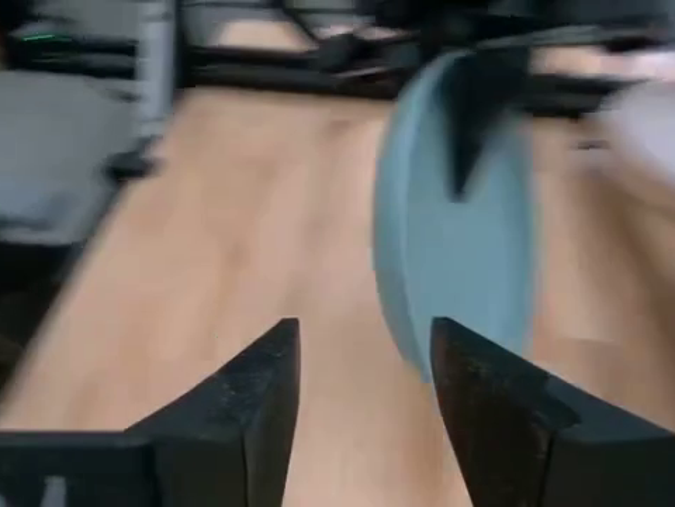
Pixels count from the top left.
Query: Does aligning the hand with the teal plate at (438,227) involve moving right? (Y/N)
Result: Y
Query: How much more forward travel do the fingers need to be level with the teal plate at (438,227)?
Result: 12.0 centimeters
